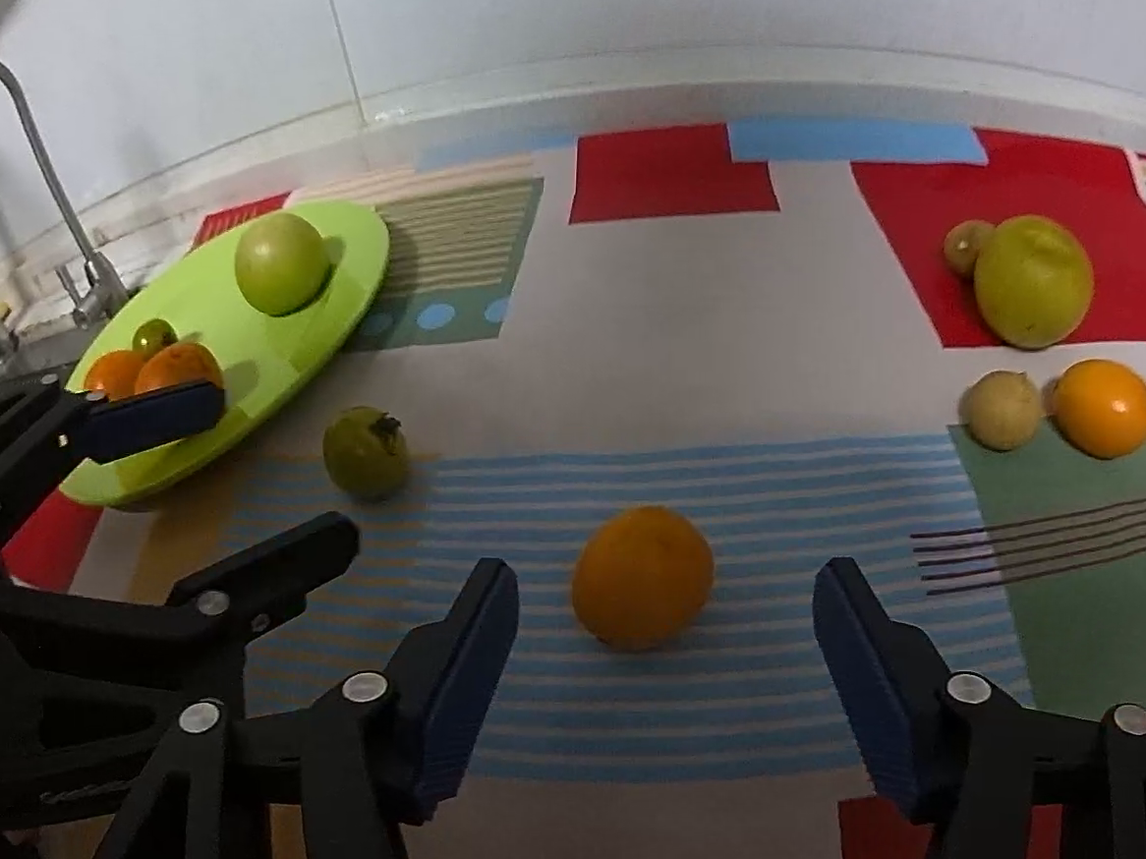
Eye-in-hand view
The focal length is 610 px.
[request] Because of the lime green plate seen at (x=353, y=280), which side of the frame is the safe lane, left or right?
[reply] right
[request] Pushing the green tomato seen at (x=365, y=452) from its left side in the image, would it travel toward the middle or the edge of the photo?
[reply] the middle
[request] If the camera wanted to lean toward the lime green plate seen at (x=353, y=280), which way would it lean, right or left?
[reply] left
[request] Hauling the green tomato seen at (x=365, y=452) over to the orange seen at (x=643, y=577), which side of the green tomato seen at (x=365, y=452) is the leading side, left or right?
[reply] right
